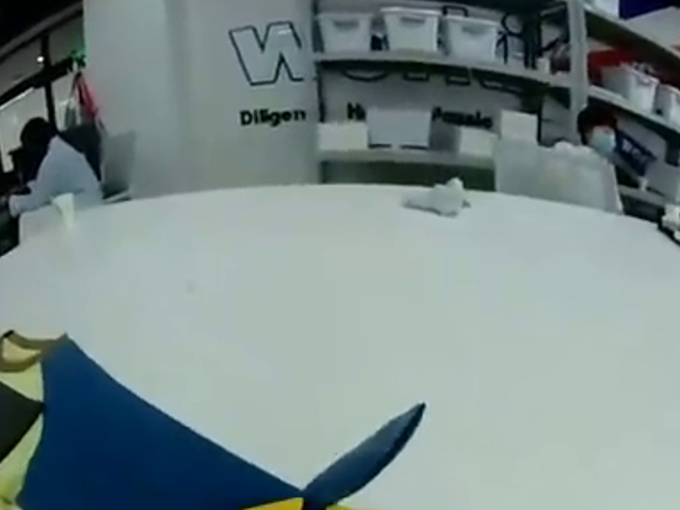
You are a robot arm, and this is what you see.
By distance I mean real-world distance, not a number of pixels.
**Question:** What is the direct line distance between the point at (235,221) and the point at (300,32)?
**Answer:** 2130 mm

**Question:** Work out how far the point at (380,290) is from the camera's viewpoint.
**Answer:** 444 mm

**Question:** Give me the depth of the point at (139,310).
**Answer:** 410 mm

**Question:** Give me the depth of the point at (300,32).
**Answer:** 2256 mm

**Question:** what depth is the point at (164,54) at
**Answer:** 2069 mm

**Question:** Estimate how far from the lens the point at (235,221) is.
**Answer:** 722 mm

